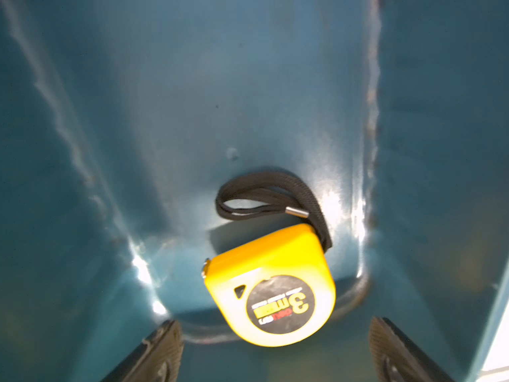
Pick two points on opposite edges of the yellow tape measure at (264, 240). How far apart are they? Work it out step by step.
Actual size ≈ 8.4 cm
Opposite edges: (259, 172), (274, 346)
Apparent size = √((274 − 259)² + (346 − 172)²) = 175 px
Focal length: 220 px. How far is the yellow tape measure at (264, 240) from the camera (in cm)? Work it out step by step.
Distance = focal length × actual size ÷ apparent size = 220 × 8.4 ÷ 175 = 10.6 cm
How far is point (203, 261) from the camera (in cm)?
12.7
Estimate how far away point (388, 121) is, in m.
0.103
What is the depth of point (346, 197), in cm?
12.1
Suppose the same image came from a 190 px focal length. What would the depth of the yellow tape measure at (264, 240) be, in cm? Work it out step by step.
Distance = focal length × actual size ÷ apparent size = 190 × 8.4 ÷ 175 = 9.1 cm
